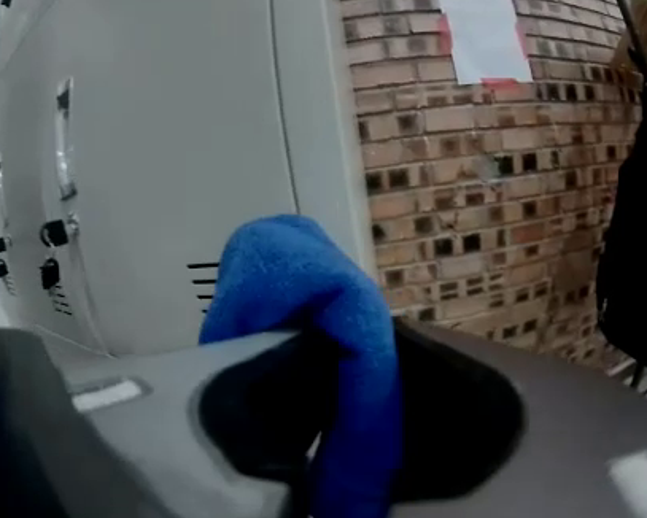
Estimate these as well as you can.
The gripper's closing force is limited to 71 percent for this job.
When you look at this photo, can you tell me which of the two, the brick wall at pixel column 492, row 162 or the door at pixel column 158, row 112, is positioned farther away from the camera that took it?
brick wall
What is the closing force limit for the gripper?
The closing force limit is 71 percent.
Check if the point at column 496, row 54 is closer to camera than the cloth at pixel column 307, row 305. Yes or no?
no
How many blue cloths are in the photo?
Just one
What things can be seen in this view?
There is a blue cloth, grey lockers with padlocks, a brick wall and a white sheet of paper taped to the wall.
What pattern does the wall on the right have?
It has rows of tan and brown bricks with scattered dark square marks.
